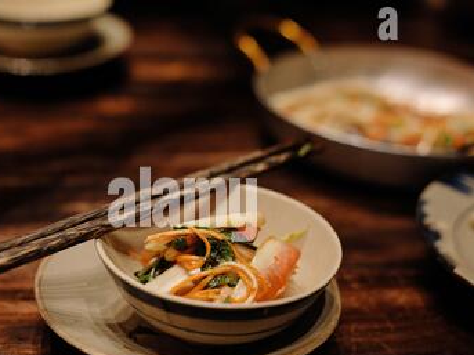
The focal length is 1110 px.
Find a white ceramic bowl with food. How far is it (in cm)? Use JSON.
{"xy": [223, 312], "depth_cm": 51.9}
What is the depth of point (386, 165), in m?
0.731
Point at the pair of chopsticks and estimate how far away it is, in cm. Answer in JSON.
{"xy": [87, 224], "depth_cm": 56.1}
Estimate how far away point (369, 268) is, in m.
0.670
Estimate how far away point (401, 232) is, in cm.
71.5
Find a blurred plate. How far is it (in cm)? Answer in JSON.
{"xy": [145, 347], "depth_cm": 56.3}
